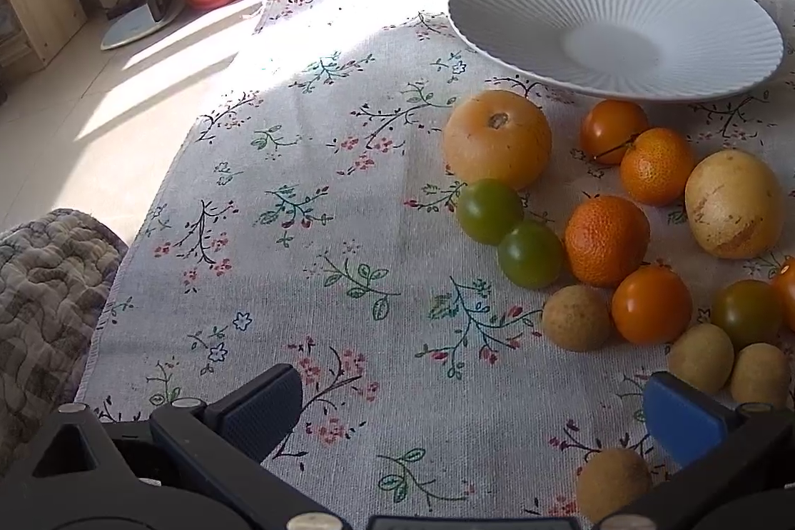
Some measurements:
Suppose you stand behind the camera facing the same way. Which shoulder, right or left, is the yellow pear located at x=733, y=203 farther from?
left
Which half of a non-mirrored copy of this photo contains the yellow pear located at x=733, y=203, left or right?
right
